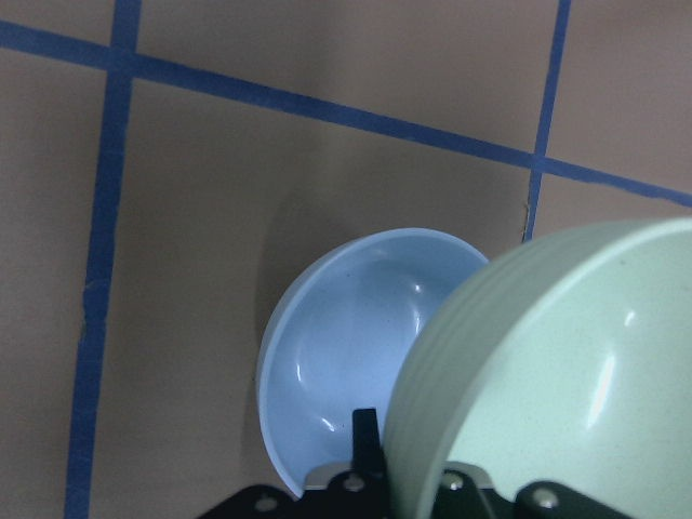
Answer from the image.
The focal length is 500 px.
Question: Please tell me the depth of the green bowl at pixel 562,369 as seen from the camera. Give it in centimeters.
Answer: 16.0cm

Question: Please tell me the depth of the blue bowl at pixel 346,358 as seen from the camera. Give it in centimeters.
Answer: 26.3cm

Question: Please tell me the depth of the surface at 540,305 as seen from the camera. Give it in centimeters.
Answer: 10.4cm

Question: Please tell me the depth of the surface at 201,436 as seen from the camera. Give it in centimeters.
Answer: 24.5cm

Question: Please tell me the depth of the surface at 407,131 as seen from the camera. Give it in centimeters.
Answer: 27.1cm

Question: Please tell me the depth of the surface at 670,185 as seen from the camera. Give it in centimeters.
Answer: 37.8cm

